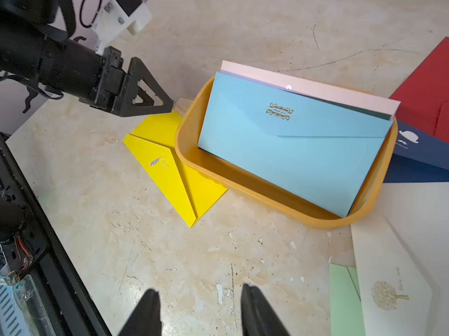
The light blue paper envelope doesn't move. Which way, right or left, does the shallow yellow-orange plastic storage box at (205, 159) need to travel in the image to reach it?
right
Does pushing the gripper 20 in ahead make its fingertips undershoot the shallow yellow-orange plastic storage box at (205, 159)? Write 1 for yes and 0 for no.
0
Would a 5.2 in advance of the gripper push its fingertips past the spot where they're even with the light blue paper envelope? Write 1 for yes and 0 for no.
0
